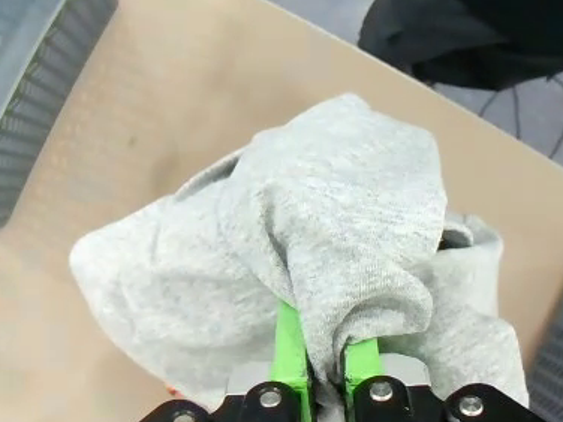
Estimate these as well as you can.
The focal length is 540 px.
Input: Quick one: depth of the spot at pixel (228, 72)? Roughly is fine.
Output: 53 cm.
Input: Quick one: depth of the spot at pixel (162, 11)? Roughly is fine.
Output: 53 cm.
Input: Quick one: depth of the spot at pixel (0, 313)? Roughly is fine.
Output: 53 cm.
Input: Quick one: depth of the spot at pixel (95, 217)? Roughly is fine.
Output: 53 cm.
